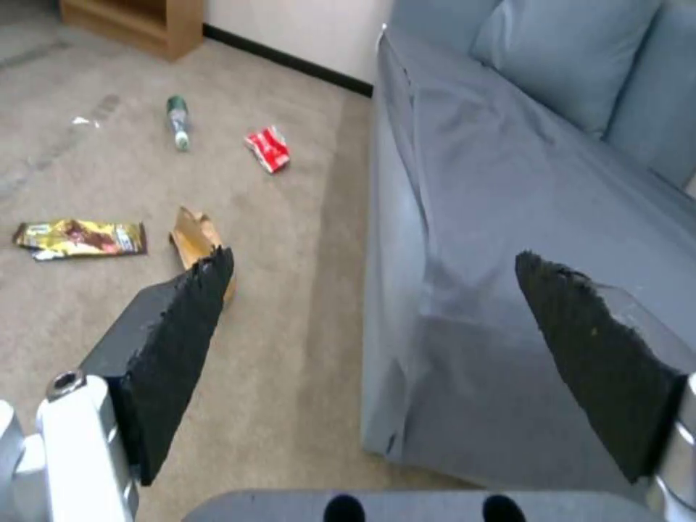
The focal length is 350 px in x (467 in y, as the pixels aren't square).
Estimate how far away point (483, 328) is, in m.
0.34
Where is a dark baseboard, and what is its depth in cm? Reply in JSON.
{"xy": [214, 33], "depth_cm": 164.6}
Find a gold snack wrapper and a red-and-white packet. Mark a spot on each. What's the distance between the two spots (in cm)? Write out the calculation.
Gold snack wrapper: at (61, 238), depth ≈ 63.0 cm
Red-and-white packet: at (267, 143), depth ≈ 106.0 cm
Difference across the image ≈ 36.0 cm
Depth difference = 106.0 - 63.0 = 43.0 cm
Straight-line distance = √(difference across the image² + depth difference²) = √(36.0² + 43.0²) = 56.1 cm
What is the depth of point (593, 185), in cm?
65.0
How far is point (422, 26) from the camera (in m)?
1.43
